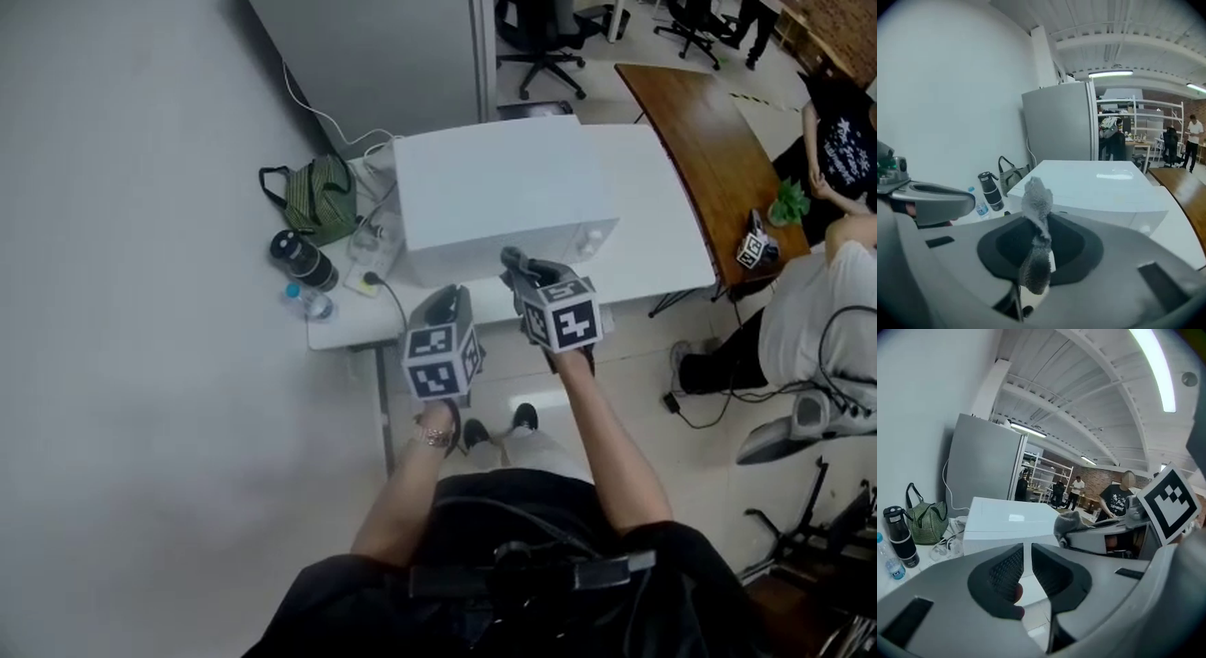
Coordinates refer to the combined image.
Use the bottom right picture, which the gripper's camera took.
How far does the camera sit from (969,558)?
0.056 metres

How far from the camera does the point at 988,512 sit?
1.044 ft

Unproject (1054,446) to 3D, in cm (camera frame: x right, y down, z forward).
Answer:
(51.2, -170.5, 336.8)

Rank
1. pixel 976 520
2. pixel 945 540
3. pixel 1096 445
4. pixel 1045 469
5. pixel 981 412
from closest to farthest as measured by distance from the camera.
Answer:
pixel 976 520
pixel 945 540
pixel 981 412
pixel 1096 445
pixel 1045 469

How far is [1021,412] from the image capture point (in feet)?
6.502

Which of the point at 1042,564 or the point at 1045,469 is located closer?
the point at 1042,564

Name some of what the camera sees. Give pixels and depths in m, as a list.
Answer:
- microwave [1005,521]: 0.301 m

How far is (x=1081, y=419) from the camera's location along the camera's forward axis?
191.4 centimetres

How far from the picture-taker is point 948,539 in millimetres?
316

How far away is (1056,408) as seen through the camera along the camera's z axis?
168.0 centimetres

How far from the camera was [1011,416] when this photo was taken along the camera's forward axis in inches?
85.88

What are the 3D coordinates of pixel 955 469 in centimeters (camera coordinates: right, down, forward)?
(-57.2, -15.8, 49.4)

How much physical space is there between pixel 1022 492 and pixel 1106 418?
7.905 feet

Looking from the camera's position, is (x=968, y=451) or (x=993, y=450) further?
(x=993, y=450)

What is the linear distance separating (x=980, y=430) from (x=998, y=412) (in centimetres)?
238.8

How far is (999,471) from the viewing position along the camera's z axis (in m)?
0.701

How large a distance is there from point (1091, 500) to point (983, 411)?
172.30 inches

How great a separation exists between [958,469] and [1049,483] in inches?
124.66
